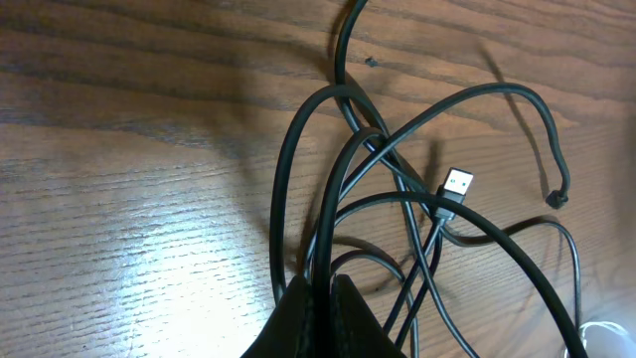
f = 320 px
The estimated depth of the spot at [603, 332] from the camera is 43 centimetres.
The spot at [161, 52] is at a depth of 11 centimetres.
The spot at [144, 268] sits 13 centimetres from the camera.
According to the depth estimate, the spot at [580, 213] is 31 centimetres from the camera.
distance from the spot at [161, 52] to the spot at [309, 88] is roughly 6 centimetres
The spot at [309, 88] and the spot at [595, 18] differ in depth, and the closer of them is the spot at [309, 88].
